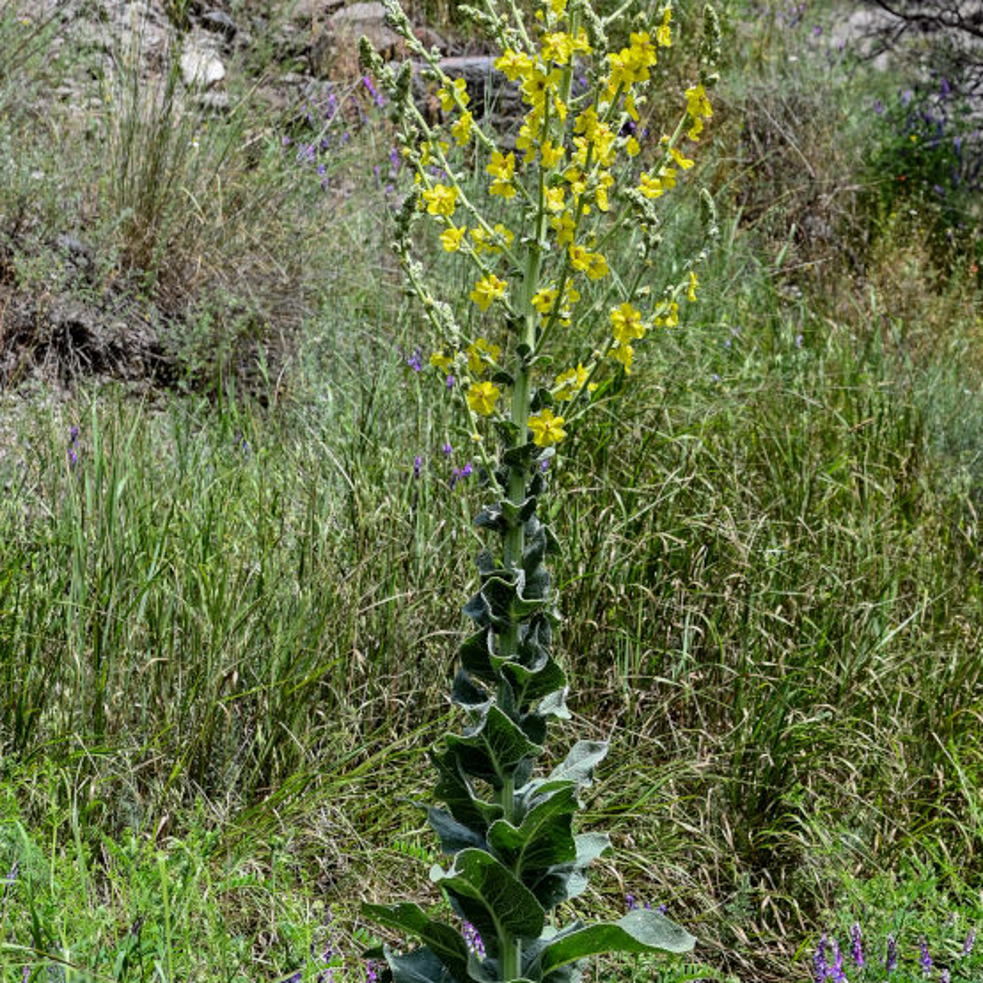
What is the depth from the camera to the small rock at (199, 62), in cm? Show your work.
Edge pixels: (201, 32), (201, 91)
True size across the view ≈ 26.3 cm
Size in pixels = 91 - 32 = 59 px
Focal length ≈ 1300 px
Depth = focal length * true size / size in pixels = 1300 * 26.3 / 59 = 579.5 cm
